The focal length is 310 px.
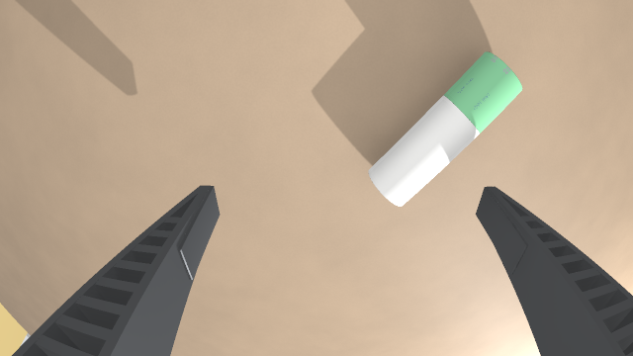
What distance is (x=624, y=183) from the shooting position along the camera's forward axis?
0.14 metres

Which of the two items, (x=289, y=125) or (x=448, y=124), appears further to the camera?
(x=289, y=125)

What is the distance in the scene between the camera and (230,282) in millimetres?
179

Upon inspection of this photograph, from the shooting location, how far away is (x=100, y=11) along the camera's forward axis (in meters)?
0.10

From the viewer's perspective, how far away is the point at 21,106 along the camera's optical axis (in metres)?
0.12

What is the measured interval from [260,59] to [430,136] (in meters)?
0.07

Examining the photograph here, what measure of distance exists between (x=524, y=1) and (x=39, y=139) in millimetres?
259

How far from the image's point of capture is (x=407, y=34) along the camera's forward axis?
0.10m

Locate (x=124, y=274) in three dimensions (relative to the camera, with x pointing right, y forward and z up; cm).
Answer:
(-5.3, 6.9, -2.6)

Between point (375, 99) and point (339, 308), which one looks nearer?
point (375, 99)

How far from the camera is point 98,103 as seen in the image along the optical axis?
118mm

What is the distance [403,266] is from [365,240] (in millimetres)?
33

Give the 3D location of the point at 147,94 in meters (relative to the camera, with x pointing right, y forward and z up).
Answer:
(-0.074, 0.117, 0.037)

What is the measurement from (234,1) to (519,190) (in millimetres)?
164

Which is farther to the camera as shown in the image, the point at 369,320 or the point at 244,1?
the point at 369,320

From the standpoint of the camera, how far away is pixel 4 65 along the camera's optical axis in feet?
0.33

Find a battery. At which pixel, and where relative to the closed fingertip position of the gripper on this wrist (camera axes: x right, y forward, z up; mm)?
(446,129), offset (33, -10, 27)

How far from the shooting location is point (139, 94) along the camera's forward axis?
4.61 inches
